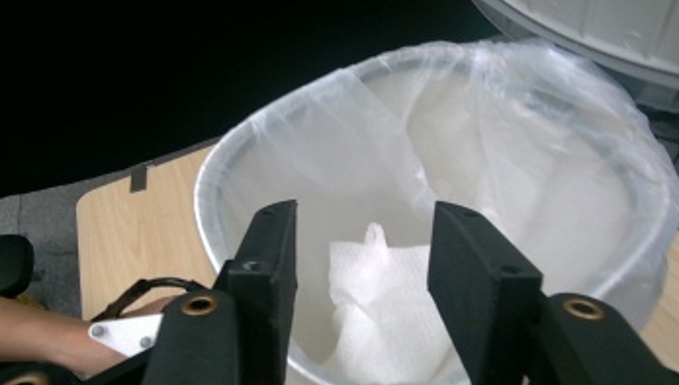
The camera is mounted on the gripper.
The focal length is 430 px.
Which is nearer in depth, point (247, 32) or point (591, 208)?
point (591, 208)
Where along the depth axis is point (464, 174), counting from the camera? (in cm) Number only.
31.2
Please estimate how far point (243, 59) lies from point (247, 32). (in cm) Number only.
8.6
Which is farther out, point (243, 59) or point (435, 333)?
point (243, 59)
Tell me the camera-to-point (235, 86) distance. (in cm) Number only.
130.8
